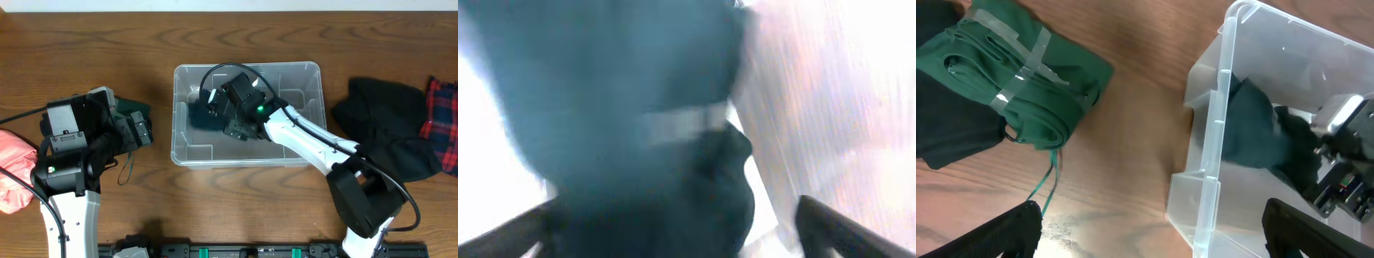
The depth of the point at (792, 149) is 7.1 inches.
Ranking the point at (761, 60) and the point at (871, 211) by depth, the farther comes out as the point at (871, 211).
Relative to the camera, the point at (764, 146) is deeper than the point at (482, 96) by 2.2 inches.
The image puts the point at (793, 210) at a depth of 7.7 inches.
